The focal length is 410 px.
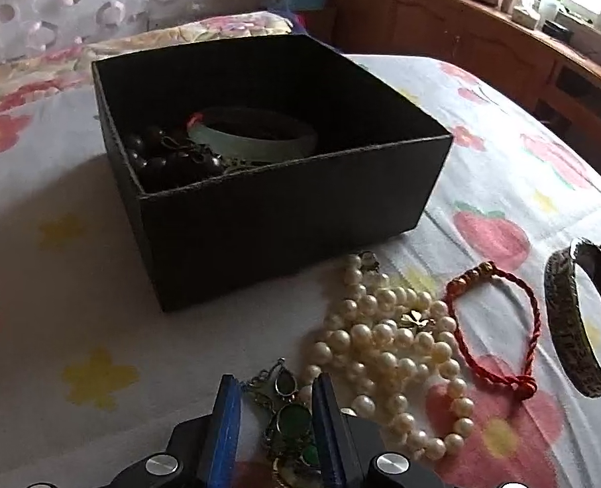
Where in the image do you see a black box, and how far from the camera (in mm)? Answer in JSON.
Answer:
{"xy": [278, 206], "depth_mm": 134}

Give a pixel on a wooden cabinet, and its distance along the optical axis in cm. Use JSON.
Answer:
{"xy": [510, 41], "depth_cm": 109.6}

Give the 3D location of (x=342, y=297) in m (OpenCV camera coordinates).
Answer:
(0.017, 0.022, 0.164)

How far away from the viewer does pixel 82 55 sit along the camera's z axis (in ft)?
3.221

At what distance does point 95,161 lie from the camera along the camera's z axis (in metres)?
0.206

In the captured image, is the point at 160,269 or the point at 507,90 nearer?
the point at 160,269

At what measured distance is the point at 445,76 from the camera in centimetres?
38.3

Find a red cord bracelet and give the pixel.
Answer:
(497, 326)

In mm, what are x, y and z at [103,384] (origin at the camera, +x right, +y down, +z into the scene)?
(-68, 47, 122)

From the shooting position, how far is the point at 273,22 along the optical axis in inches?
45.99

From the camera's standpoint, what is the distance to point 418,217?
189mm

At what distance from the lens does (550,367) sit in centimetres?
15.4

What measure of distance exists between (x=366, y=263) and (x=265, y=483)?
0.098 meters

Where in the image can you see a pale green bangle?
(255, 134)

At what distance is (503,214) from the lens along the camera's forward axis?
225 mm

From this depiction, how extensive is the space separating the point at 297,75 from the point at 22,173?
17.2 centimetres

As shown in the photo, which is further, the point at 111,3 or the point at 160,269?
the point at 111,3

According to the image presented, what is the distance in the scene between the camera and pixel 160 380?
0.417 ft

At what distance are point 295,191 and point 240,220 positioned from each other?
2.0cm

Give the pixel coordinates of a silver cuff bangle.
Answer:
[586,326]

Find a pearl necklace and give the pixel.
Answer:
(384, 339)

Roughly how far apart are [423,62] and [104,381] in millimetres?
422

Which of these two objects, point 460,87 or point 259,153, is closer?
point 259,153
